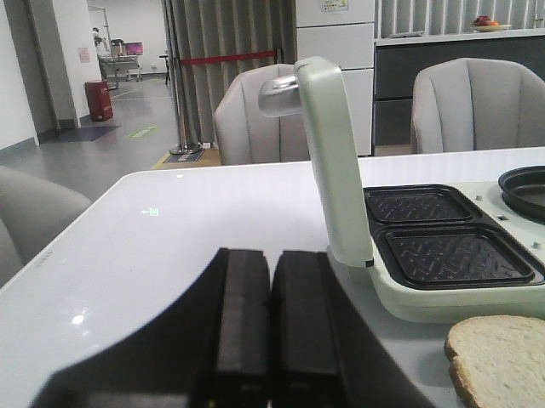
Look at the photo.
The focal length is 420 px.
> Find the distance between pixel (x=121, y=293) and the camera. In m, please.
0.48 meters or so.
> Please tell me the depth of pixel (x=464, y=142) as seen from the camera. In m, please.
The depth is 1.36 meters.
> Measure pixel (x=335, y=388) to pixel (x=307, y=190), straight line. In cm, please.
About 69 centimeters, straight-line.
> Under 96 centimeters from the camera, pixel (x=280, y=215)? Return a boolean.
true
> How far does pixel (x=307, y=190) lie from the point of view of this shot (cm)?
Roughly 76 centimeters.
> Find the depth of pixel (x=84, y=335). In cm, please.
It's 42 centimeters away.
